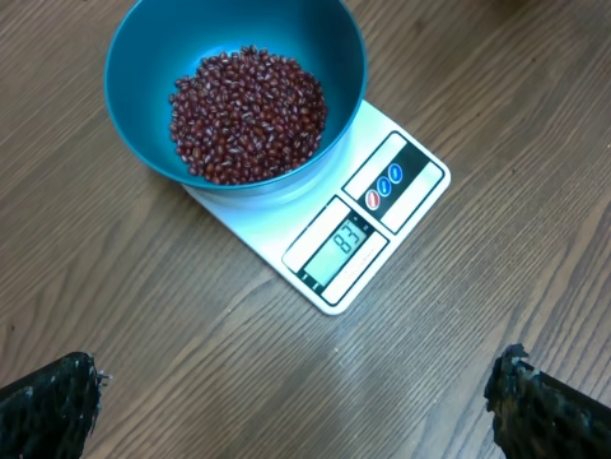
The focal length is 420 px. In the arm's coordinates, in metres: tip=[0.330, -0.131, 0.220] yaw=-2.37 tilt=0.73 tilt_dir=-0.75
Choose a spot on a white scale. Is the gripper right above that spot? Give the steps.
White scale: pixel (325, 227)
Where the gripper would land: (311, 356)
Gap right in the image ≈ 0.011 m
Gap up in the image ≈ 0.094 m
Image right, in the arm's axes = (cos(yaw), sin(yaw)) = (cos(-2.37), sin(-2.37)) = (-0.717, -0.697)
Image up, in the arm's axes = (-sin(yaw), cos(yaw)) = (0.697, -0.717)
Move = gap right × image right + gap up × image up = 0.011 × (-0.717, -0.697) + 0.094 × (0.697, -0.717) = (0.058, -0.075) m
New position = tip + move = (0.330, -0.131) + (0.058, -0.075) = (0.388, -0.206) m
Length of the move = √(0.058² + (-0.075)²) = 0.095 m
Lined up (within 0.02 m)? 0.095 ≥ 0.02, so no
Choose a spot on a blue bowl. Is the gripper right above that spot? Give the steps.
Blue bowl: pixel (175, 32)
Where the gripper would land: (311, 356)
Gap right in the image ≈ -0.099 m
Gap up in the image ≈ 0.228 m
Image right, in the arm's axes = (cos(yaw), sin(yaw)) = (cos(-2.37), sin(-2.37)) = (-0.717, -0.697)
Image up, in the arm's axes = (-sin(yaw), cos(yaw)) = (0.697, -0.717)
Move = gap right × image right + gap up × image up = -0.099 × (-0.717, -0.697) + 0.228 × (0.697, -0.717) = (0.230, -0.094) m
New position = tip + move = (0.330, -0.131) + (0.230, -0.094) = (0.560, -0.225) m
Length of the move = √(0.230² + (-0.094)²) = 0.248 m
Lined up (within 0.02 m)? 0.248 ≥ 0.02, so no
